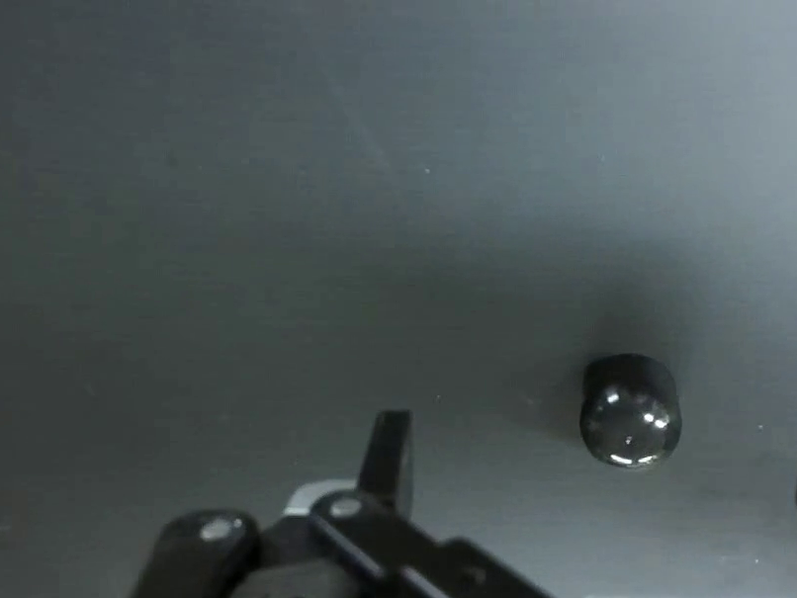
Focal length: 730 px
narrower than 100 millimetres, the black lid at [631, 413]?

yep

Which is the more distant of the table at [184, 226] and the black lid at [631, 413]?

I think the table.

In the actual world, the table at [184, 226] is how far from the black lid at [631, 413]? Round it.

Straight line: 11 inches.

